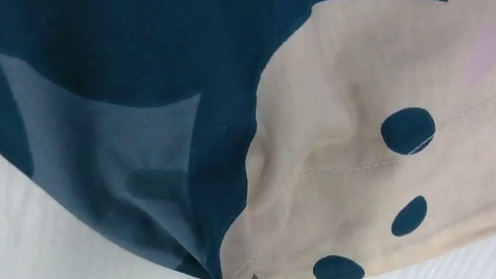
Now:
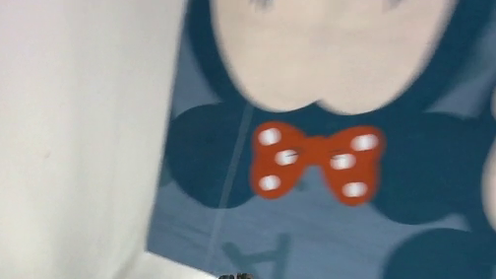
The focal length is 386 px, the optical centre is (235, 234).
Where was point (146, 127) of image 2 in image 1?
out of view
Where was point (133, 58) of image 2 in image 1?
out of view
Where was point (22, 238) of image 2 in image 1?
out of view
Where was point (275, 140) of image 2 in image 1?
out of view
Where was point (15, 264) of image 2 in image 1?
out of view
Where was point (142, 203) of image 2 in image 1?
out of view
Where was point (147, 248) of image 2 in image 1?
out of view
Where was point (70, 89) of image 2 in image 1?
out of view
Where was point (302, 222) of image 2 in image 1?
out of view
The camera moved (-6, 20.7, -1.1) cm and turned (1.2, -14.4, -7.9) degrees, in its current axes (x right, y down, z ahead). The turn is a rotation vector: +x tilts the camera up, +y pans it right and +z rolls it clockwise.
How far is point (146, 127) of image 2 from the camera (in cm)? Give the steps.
Same point in image 1: out of view, so can't triangulate
Estimated depth ≈ 25.4 cm
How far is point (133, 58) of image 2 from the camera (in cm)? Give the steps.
Same point in image 1: out of view, so can't triangulate
Estimated depth ≈ 23.5 cm
